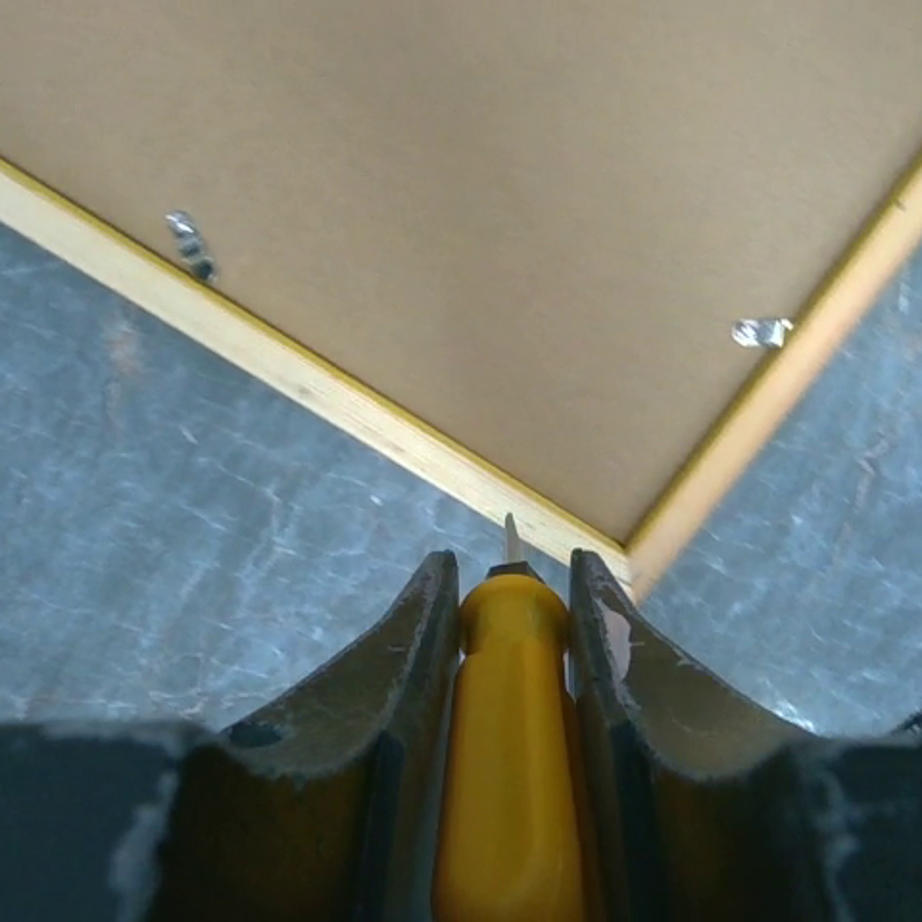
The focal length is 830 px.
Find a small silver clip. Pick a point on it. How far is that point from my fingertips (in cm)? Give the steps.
Where the fingertips would meet: pixel (515, 567), depth: about 14.9 cm
Small silver clip: pixel (187, 239), depth: about 27.4 cm
Forward = object depth - fingertip depth = 27.4 - 14.9 = 12.5 cm
Right of the fingertips: about -11.0 cm
Down from the fingertips: about -9.3 cm
Distance = sqrt(forward^2 + right^2 + down^2) = sqrt(12.5^2 + (-11.0)^2 + (-9.3)^2) = 19.1 cm
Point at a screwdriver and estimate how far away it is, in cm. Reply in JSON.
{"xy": [509, 836], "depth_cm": 7.2}
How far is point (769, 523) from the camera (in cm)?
32.7
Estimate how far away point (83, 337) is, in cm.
29.1
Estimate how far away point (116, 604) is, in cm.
32.2
